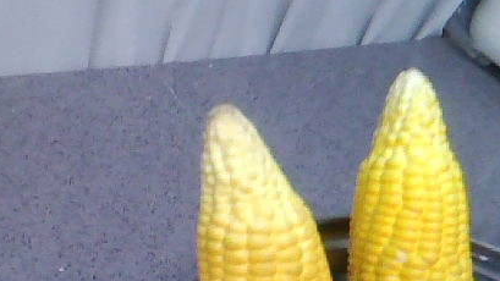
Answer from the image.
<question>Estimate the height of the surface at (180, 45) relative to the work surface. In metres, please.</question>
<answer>It's 0.018 m up.</answer>
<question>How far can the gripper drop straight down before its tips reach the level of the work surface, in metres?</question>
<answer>The tips are 0.202 m up.</answer>
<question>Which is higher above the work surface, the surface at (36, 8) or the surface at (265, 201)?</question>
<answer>It's the surface at (265, 201).</answer>
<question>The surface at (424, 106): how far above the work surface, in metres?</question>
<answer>It's 0.199 m up.</answer>
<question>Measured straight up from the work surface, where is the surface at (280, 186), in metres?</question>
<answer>It's 0.190 m up.</answer>
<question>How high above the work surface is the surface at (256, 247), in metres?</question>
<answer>It's 0.180 m up.</answer>
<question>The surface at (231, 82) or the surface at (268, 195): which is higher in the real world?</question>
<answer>It's the surface at (268, 195).</answer>
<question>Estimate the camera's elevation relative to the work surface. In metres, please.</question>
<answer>It's 0.304 m up.</answer>
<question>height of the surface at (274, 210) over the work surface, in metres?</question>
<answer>It's 0.188 m up.</answer>
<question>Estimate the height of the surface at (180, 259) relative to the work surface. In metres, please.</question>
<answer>It's 0.000 m up.</answer>
